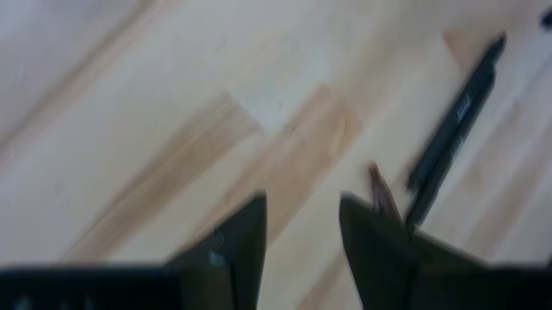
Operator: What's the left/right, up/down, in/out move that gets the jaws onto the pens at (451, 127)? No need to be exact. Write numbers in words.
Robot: right one hundred twenty-one millimetres, up six millimetres and forward one hundred eleven millimetres
